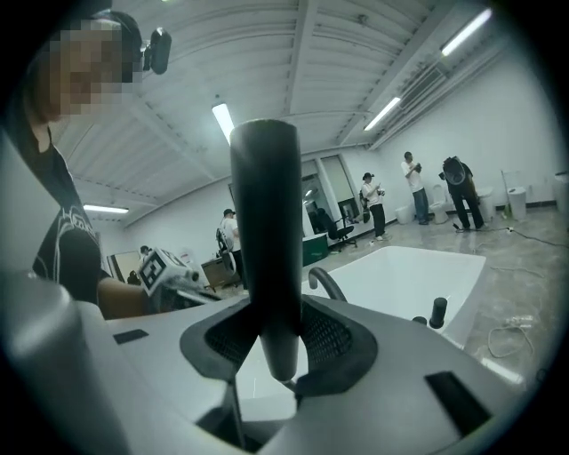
closer: the surface at (372, 151) or the surface at (210, 278):
the surface at (210, 278)
distance the surface at (202, 265) to the surface at (386, 255):
3.12 metres
dist the surface at (210, 278) to the surface at (164, 235):
1.81 metres
camera range to the surface at (250, 118):
1.64 metres
lens-to-surface at (164, 235) distance:
2.88 metres
range to the surface at (202, 265):
2.59 metres
the surface at (386, 255) camera depth:
0.81 metres
viewer distance to the surface at (353, 169):
3.28 metres
